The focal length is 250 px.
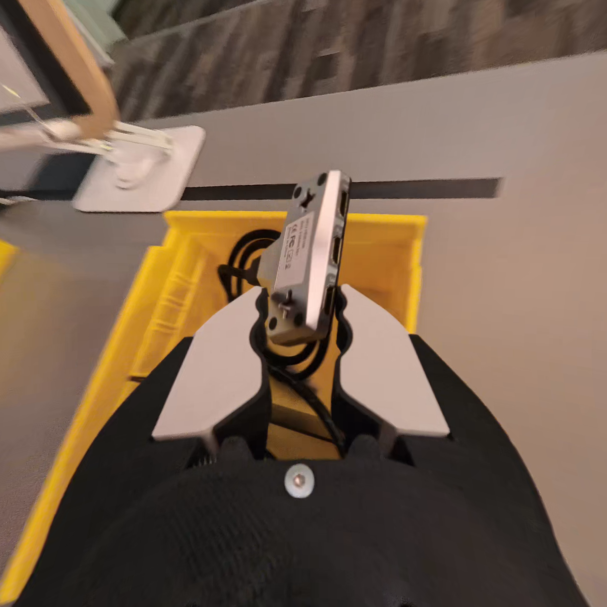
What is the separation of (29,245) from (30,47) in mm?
376

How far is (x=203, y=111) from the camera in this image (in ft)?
5.621

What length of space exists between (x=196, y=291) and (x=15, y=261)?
0.445 metres

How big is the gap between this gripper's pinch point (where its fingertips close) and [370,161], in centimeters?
24.7

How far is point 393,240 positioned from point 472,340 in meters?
0.120

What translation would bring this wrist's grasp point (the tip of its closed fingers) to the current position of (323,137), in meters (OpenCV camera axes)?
(0.029, -0.215, 0.196)

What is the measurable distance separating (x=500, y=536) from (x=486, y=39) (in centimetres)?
193.2

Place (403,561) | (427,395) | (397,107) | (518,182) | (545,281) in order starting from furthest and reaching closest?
1. (397,107)
2. (518,182)
3. (545,281)
4. (427,395)
5. (403,561)

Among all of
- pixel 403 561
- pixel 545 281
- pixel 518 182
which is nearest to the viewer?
pixel 403 561

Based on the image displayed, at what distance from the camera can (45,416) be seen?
1.048ft

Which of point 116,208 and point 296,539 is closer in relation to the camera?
point 296,539

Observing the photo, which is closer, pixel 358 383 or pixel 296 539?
pixel 296 539

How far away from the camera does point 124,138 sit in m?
0.339

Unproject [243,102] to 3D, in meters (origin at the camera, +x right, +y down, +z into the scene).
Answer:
(-0.382, -1.273, 1.614)

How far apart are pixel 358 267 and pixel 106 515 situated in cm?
20.8

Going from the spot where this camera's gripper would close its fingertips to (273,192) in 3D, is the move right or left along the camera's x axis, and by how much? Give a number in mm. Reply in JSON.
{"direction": "left", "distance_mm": 39}

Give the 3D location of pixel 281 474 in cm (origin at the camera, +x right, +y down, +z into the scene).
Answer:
(-0.4, 3.4, 5.1)

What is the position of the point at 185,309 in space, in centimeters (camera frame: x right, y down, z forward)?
(-11.6, 0.6, 25.1)

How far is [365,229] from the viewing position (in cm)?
17.7

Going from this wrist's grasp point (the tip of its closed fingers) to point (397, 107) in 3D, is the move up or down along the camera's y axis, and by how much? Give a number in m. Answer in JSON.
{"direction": "up", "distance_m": 0.240}

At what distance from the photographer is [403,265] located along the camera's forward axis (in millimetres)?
185

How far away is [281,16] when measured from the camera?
1803 mm

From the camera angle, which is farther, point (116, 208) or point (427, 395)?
point (116, 208)

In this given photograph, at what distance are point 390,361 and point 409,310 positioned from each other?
72mm

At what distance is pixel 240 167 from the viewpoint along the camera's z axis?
0.367 metres

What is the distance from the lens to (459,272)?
0.241 metres

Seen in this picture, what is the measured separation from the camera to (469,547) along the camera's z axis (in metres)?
0.042
